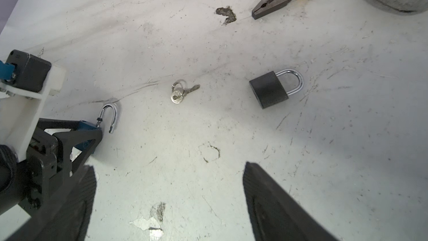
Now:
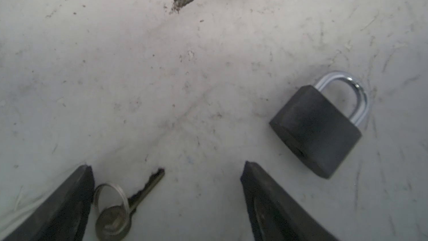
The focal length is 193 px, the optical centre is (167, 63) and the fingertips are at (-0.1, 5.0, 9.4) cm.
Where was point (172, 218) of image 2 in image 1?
[197, 103]
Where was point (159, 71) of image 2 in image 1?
[209, 49]
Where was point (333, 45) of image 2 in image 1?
[303, 58]
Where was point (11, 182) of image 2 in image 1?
[148, 74]
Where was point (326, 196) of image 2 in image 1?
[264, 119]
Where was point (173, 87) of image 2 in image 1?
[213, 57]
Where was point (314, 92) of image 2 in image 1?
[273, 75]
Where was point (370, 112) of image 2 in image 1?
[307, 94]
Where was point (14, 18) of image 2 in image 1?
[158, 15]
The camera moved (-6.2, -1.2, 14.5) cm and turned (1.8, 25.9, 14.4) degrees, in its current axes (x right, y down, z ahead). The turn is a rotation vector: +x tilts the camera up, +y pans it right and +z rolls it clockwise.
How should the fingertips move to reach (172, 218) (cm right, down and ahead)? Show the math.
In image 1: (197, 103)
Lens distortion: small
With the camera's turn undone = (197, 103) rotated by (-1.8, -25.9, -14.4) degrees = (119, 113)
Parallax in y = 113 - 218 = -105 px
Pixels from centre = 113 - 63 = 50 px
Depth = (focal length · move down - pixels from centre · move ahead) / parallax = (193 · (-1.2) - 50 · 14.5) / (-105) = (-231.6 - 725) / (-105) = -956.6 / (-105) = 9.1 cm
Right of the camera ≈ 0.3 cm
Down from the camera ≈ 6.9 cm
Offset = (right, down, depth) - fingertips = (0.3, 6.9, 9.1) - (-0.1, 5.0, 9.4) = (0.4, 1.9, -0.3) cm
Between the fingers? maybe
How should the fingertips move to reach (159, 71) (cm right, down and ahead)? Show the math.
In image 1: (209, 49)
Lens distortion: small
With the camera's turn undone = (209, 49) rotated by (-1.8, -25.9, -14.4) degrees = (117, 56)
Parallax in x = 117 - 159 = -42 px
Pixels from centre = 117 - 167 = -50 px
Depth = (focal length · move right - pixels from centre · move ahead) / parallax = (193 · (-6.2) - (-50) · 14.5) / (-42) = (-1196.6 - (-725)) / (-42) = -471.6 / (-42) = 11.2 cm
Right of the camera = (x - centre x) · depth / focal length = (159 - 167) · 11.2 / 193 = -0.5 cm
Down from the camera = (y - centre y) · depth / focal length = (71 - 63) · 11.2 / 193 = 0.5 cm
Offset = (right, down, depth) - fingertips = (-0.5, 0.5, 11.2) - (-0.1, 5.0, 9.4) = (-0.4, -4.5, 1.8) cm
Between the fingers? no
